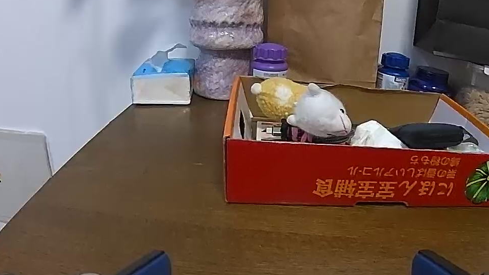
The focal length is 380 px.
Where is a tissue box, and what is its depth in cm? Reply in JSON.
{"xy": [161, 79], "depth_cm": 59.6}
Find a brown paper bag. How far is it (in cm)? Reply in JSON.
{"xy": [324, 10], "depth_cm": 62.2}
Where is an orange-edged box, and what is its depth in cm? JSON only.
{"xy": [262, 170], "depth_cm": 35.7}
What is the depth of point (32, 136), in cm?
82.3
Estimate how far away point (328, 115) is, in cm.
38.7
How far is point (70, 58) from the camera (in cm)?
74.1
